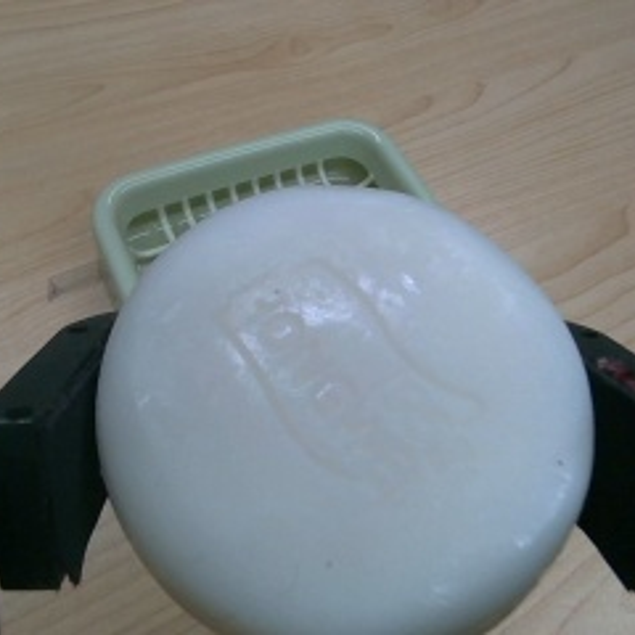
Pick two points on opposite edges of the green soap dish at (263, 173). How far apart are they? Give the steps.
Physical span ≈ 12.2 cm
Edge pixels: (97, 248), (399, 148)
Span in the image = sqrt((399 - 97)^2 + (248 - 148)^2) = 318 px
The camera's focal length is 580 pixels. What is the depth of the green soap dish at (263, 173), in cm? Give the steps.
Depth = focal length * physical span / span in the image = 580 * 12.2 / 318 = 22.3 cm
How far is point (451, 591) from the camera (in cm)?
6.1
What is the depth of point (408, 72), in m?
0.30
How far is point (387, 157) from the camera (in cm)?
22.6
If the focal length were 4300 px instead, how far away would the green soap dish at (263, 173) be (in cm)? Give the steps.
Depth = focal length * physical span / span in the image = 4300 * 12.2 / 318 = 165.0 cm
